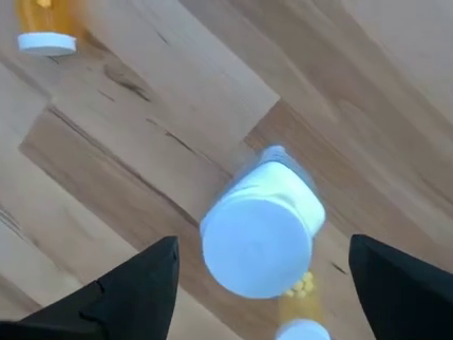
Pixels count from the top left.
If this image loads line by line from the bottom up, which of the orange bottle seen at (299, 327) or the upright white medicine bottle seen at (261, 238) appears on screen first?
The orange bottle
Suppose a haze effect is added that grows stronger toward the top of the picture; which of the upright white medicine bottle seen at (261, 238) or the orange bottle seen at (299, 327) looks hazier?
The upright white medicine bottle
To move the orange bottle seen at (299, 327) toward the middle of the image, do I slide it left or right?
Left
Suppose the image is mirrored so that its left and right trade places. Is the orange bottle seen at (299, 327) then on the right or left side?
Left
